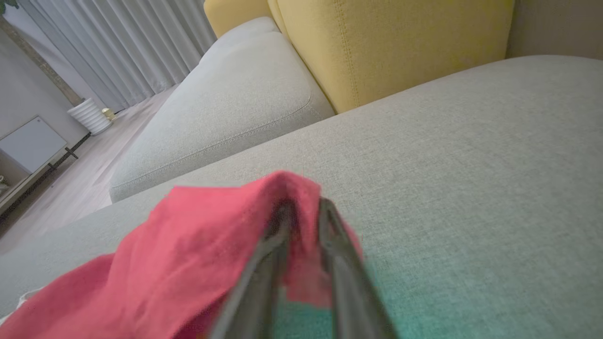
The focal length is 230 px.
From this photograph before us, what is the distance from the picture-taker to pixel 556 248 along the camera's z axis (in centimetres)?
11.7

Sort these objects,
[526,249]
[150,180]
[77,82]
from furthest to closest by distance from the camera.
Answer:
[77,82] > [150,180] > [526,249]

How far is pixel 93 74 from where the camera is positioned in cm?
306.9

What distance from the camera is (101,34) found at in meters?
2.811

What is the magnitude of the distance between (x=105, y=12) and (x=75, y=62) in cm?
82.9

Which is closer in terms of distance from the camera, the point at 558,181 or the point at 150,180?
the point at 558,181

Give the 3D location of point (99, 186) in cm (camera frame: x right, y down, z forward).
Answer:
(-133.9, -1.3, 149.9)

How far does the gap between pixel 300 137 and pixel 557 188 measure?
0.784 feet

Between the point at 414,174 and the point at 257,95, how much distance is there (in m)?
0.438

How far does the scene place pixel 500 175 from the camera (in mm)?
158

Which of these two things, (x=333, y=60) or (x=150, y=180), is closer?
(x=333, y=60)

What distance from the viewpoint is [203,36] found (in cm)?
302.4

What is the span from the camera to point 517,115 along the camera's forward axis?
196 mm

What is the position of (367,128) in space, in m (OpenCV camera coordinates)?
(0.074, -0.067, 0.259)

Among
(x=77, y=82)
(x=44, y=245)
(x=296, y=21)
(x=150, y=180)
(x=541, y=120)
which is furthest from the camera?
(x=77, y=82)

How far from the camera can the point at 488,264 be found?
122mm

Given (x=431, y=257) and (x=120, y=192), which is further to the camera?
(x=120, y=192)

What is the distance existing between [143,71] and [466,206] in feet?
13.538

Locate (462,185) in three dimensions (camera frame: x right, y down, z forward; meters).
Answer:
(0.114, -0.002, 0.162)

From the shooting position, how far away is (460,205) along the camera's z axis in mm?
152

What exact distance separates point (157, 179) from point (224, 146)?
0.547ft

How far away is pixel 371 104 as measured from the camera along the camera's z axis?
0.312 m

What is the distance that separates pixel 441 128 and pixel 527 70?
0.514 feet
